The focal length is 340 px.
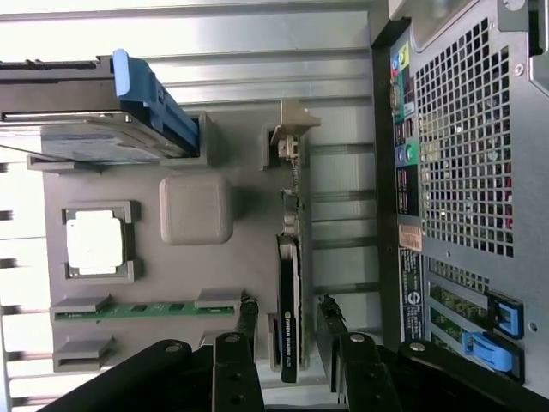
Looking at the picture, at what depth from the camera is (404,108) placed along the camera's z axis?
24.6cm

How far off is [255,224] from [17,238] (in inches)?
7.91

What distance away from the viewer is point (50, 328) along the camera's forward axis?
285 millimetres

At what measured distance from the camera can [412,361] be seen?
0.093 metres

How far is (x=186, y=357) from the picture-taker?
93 mm

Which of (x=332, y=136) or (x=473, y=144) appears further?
(x=332, y=136)

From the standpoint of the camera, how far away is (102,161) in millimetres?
253

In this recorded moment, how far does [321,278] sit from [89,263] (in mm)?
187

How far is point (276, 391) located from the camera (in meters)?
0.293

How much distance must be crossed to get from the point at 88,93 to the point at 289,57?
0.640 ft

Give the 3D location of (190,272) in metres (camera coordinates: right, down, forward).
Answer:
(-0.069, 0.052, 0.280)

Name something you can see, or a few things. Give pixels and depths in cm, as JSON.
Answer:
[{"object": "thin green-and-black gpu card", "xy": [288, 278], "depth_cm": 20.6}, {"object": "open grey computer case", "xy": [463, 129], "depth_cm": 17.8}, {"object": "grey slotted tray", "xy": [250, 258], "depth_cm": 28.2}, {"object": "narrow green memory stick", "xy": [146, 309], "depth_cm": 26.4}, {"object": "silver hard drive", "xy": [76, 141], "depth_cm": 17.2}, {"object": "square processor chip", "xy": [93, 243], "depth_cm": 26.0}]

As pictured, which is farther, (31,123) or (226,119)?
(226,119)

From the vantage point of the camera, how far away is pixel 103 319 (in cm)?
24.9

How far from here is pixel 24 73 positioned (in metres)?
0.125

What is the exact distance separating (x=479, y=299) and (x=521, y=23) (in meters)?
0.129

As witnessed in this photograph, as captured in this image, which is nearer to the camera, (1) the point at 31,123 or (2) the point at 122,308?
(1) the point at 31,123

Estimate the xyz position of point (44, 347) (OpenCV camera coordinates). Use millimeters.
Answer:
(-196, 117, 286)
